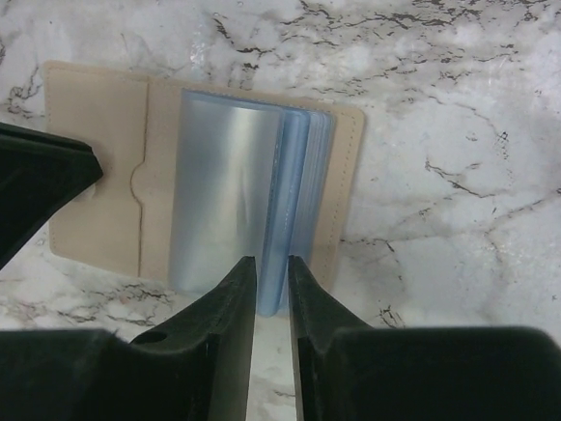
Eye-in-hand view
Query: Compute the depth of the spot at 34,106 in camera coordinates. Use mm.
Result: It's roughly 212 millimeters from the lens.
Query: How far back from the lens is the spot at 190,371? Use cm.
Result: The spot at 190,371 sits about 4.9 centimeters away.
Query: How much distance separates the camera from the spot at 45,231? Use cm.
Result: 23.3 centimeters, roughly.
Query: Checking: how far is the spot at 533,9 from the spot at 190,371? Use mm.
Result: I'd say 161 millimeters.
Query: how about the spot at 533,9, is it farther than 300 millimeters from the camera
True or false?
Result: False.
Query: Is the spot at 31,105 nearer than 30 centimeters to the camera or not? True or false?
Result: True.
